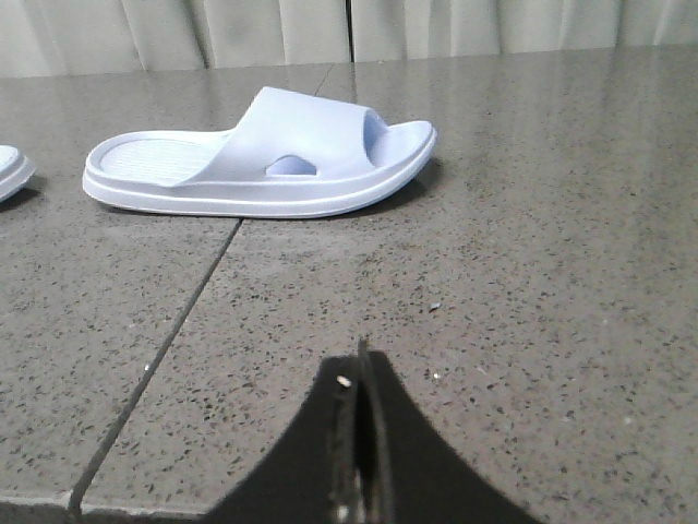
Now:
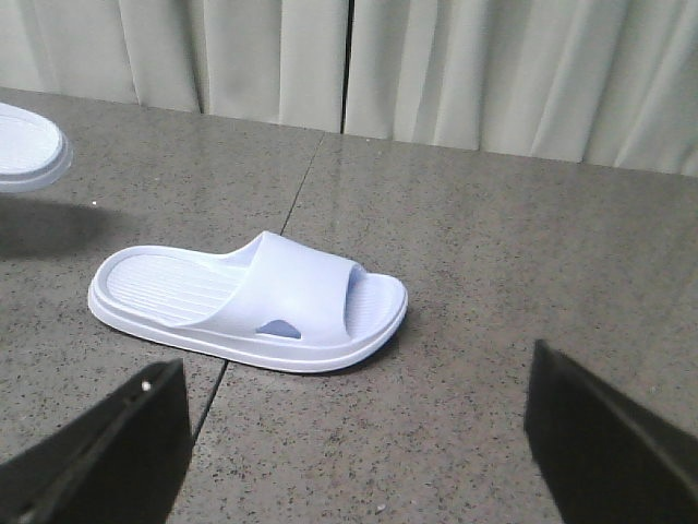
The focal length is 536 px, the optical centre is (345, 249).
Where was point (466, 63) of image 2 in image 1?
out of view
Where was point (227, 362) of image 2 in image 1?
[242, 219]
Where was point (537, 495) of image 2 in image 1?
[631, 277]
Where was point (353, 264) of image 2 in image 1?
[367, 110]
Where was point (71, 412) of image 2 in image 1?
[68, 272]
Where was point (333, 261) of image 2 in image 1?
[343, 106]
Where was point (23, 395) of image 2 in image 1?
[15, 266]
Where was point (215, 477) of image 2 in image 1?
[233, 303]
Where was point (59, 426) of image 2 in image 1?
[54, 282]
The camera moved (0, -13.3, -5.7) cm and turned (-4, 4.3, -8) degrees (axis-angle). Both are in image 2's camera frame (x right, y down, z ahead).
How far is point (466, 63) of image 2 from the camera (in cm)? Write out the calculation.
In image 1: out of view, so can't triangulate
Depth ≈ 66.6 cm
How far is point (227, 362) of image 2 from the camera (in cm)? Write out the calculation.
In image 1: (242, 219)
Lens distortion: small
Corrected for the turn = (242, 219) rotated by (4, -4.3, 8) degrees = (207, 163)
Disparity in y = 163 − 362 = -199 px
Pixels from centre = 163 − 249 = -86 px
Depth = (focal length × move down − pixels from centre × move ahead) / disparity = (536 × (-13.3) − (-86) × (-5.7)) / (-199) = (-7128.8 − 490.2) / (-199) = -7619 / (-199) = 38.3 cm
